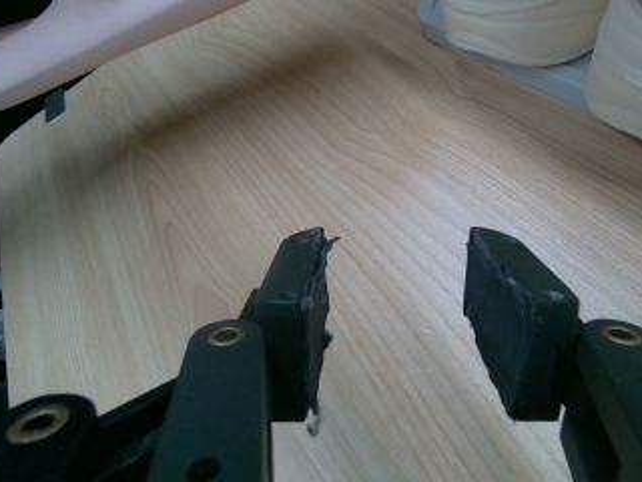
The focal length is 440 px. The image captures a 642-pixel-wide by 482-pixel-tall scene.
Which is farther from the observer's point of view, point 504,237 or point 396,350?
point 396,350

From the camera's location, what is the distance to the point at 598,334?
0.065 meters

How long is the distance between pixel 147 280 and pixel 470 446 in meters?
0.198

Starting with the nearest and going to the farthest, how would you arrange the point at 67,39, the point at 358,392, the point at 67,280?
the point at 358,392, the point at 67,39, the point at 67,280

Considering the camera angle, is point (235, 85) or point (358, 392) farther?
point (235, 85)

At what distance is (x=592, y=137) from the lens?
18.9 centimetres

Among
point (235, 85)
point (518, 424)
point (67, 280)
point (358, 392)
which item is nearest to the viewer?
point (518, 424)

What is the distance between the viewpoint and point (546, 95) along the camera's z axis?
211 mm

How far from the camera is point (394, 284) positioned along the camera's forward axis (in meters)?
0.195

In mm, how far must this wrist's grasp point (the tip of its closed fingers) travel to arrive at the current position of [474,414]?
81

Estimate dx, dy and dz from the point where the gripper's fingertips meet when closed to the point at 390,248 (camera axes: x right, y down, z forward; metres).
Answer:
(0.014, -0.003, 0.095)

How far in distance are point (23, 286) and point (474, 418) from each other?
304 mm

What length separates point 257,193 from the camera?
0.263 meters

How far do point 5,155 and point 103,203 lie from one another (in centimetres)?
18.1

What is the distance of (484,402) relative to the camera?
0.510 ft

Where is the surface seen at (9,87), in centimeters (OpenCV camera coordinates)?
(-16.7, -8.3, 25.0)

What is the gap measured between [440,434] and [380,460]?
0.081 ft

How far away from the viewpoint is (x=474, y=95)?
0.758 feet

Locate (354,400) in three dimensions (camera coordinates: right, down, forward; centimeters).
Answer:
(1.4, 6.5, 17.7)

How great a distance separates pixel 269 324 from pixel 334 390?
0.120 metres

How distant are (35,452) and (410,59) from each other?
26.9 centimetres

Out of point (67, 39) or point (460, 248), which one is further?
point (67, 39)

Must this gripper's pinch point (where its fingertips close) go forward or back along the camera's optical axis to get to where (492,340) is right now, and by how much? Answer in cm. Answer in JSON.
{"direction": "back", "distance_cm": 2.7}

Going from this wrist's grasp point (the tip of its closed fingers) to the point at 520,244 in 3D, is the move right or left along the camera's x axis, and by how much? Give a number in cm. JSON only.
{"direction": "right", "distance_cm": 2.3}

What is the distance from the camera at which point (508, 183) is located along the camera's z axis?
0.196 m

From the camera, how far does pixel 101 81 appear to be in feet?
1.410

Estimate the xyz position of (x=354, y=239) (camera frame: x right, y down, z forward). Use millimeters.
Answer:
(17, 0, 217)
